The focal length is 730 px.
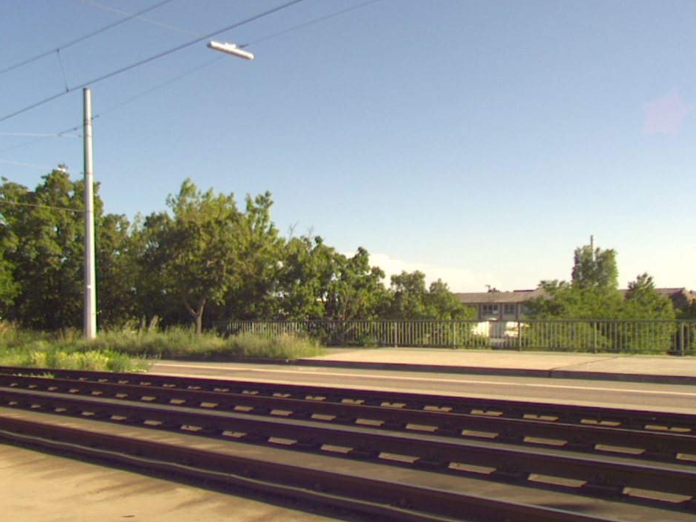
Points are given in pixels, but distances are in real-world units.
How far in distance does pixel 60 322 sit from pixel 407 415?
39874 millimetres

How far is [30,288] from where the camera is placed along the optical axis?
43333 mm

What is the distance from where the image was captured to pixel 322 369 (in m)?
21.2

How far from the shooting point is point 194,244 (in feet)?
86.0

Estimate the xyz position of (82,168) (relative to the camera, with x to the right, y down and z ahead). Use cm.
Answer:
(-1138, -386, 3110)

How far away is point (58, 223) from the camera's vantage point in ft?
137

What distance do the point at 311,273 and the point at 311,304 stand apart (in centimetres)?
148

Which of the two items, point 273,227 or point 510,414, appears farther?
point 273,227

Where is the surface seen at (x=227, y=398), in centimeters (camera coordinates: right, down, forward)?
(-167, 185, 995)

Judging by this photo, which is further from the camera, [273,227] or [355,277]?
[355,277]

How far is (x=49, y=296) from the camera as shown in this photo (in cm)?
4293

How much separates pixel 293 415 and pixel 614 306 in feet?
217

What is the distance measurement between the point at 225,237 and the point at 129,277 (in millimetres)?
18545

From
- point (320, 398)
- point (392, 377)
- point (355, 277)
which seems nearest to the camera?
point (320, 398)

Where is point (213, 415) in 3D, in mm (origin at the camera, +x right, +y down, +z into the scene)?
(-1772, 1982, 9496)

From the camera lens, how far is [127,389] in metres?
13.4

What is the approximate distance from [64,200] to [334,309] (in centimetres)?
1848

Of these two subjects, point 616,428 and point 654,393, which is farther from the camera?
point 654,393

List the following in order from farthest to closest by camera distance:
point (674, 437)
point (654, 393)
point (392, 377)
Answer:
1. point (392, 377)
2. point (654, 393)
3. point (674, 437)

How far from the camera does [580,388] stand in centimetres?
1488

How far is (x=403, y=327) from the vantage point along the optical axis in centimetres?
2839

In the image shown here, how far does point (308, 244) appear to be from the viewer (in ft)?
111

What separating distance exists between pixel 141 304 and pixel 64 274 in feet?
19.8
